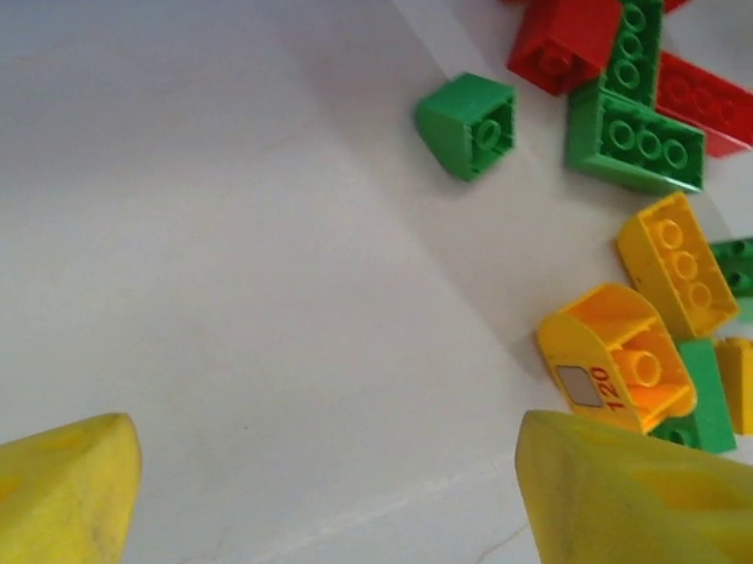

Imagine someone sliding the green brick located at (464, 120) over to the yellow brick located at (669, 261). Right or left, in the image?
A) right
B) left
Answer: A) right
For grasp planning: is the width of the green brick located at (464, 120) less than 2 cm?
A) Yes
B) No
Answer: B) No
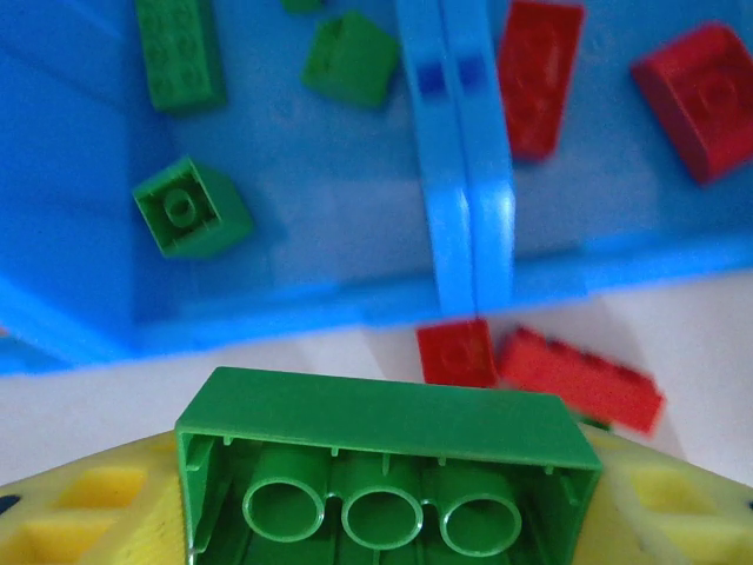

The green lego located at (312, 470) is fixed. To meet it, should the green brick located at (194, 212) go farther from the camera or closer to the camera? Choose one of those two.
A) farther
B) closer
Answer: B) closer
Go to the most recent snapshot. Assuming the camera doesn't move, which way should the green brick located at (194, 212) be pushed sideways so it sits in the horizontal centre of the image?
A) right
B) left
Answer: A) right
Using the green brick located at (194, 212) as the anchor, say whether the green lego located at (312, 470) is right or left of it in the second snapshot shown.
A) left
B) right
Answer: B) right
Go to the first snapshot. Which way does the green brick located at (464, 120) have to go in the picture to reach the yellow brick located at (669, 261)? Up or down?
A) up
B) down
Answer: B) down
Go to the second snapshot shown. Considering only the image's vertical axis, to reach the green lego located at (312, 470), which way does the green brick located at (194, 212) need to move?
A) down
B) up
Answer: A) down
